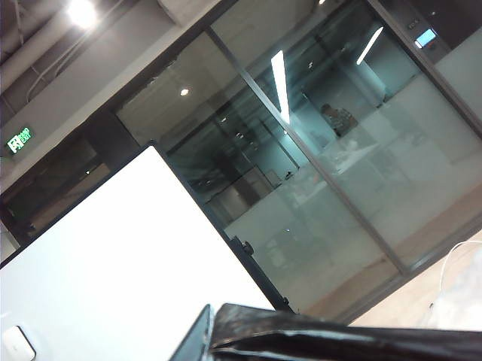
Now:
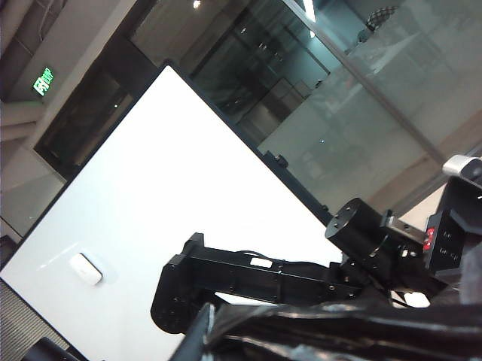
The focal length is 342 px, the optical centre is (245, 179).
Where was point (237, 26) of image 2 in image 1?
[219, 116]
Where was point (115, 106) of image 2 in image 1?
[87, 172]
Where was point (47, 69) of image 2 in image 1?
[26, 129]
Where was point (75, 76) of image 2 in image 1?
[53, 139]
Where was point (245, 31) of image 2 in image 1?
[225, 121]
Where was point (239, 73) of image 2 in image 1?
[215, 156]
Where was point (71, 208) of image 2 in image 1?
[19, 275]
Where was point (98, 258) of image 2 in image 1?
[36, 334]
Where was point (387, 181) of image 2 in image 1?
[347, 277]
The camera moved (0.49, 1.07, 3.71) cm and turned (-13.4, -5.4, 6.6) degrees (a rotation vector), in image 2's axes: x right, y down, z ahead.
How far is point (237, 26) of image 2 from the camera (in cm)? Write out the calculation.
In image 1: (219, 116)
Lens distortion: small
With the camera's turn undone = (219, 116) rotated by (13.4, 5.4, -6.6) degrees = (238, 30)
Disparity in y = 30 - 26 = 4 px, too small to triangulate
Depth: about 292.7 cm
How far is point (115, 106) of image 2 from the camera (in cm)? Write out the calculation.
In image 1: (87, 172)
Lens distortion: small
With the camera's turn undone = (87, 172) rotated by (13.4, 5.4, -6.6) degrees = (117, 109)
Disparity in y = 109 - 106 = 3 px, too small to triangulate
Depth: about 300.8 cm
